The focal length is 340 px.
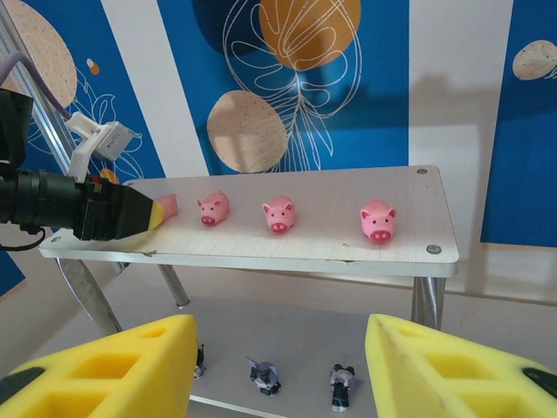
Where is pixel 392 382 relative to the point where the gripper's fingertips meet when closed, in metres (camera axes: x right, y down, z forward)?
(0.024, 0.004, -0.019)

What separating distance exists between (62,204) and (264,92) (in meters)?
0.39

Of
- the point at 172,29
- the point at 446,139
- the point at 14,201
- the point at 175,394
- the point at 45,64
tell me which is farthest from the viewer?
the point at 45,64

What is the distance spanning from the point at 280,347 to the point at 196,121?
0.47 metres

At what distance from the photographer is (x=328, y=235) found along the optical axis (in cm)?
34.8

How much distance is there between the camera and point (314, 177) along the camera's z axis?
47.2cm

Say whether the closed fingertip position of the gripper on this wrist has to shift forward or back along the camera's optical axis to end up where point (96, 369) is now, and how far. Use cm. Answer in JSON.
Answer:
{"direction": "back", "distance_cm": 2.3}

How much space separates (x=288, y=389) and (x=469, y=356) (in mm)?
505

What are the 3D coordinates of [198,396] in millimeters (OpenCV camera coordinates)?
(-122, 293, 530)

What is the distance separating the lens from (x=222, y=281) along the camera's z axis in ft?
2.50

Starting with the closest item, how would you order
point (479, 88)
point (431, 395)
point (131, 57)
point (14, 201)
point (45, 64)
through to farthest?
1. point (431, 395)
2. point (14, 201)
3. point (479, 88)
4. point (131, 57)
5. point (45, 64)

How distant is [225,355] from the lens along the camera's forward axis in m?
0.59

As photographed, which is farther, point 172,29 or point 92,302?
point 172,29

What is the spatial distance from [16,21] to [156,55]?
0.34m

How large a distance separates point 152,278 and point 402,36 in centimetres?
80.4

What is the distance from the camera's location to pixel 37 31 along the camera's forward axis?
70.6cm

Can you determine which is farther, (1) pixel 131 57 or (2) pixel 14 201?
(1) pixel 131 57

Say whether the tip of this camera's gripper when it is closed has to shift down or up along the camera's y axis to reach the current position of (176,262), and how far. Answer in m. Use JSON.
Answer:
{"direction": "down", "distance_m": 0.026}

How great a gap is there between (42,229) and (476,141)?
23.88 inches

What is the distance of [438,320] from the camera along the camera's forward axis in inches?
12.70

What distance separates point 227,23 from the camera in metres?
0.57

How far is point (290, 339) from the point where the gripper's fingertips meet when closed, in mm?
532

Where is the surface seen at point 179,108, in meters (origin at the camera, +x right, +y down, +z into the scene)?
(-0.199, -0.206, 0.697)

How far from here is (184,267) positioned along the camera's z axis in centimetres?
87.8

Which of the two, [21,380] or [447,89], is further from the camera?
[447,89]

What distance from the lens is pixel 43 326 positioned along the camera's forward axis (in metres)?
0.83

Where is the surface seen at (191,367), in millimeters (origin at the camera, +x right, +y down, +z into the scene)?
(-23, 42, 90)
